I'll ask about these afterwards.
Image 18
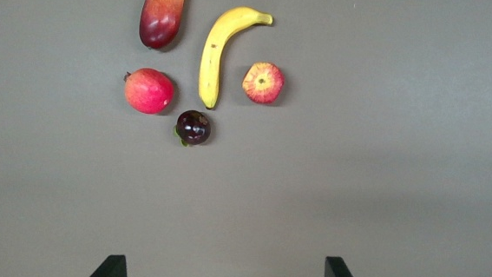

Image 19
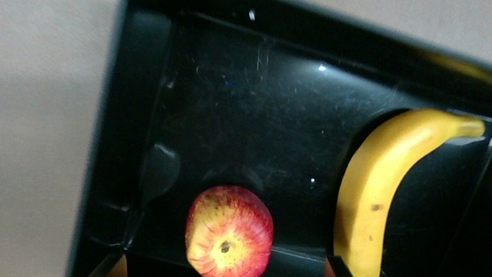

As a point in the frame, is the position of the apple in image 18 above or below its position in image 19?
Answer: above
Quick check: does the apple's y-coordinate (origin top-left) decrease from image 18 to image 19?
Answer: no
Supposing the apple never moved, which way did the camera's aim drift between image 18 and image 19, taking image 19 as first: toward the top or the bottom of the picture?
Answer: the bottom
